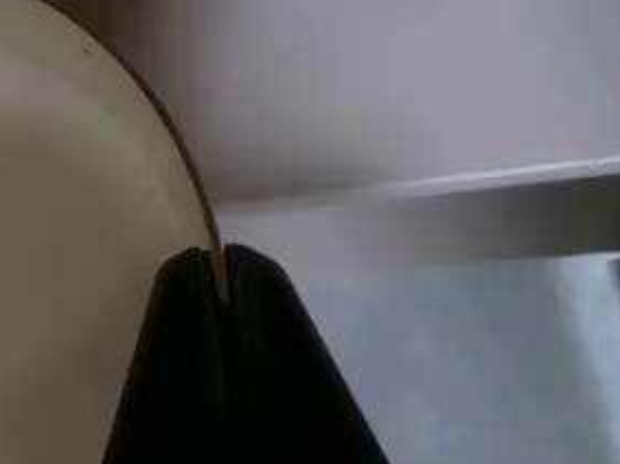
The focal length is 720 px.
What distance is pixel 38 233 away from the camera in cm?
13.5

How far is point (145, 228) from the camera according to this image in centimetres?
13.2

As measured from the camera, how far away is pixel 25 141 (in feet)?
0.44

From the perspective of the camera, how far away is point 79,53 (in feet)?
0.41

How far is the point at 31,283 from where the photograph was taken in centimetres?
13.5

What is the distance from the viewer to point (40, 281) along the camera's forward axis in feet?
0.44
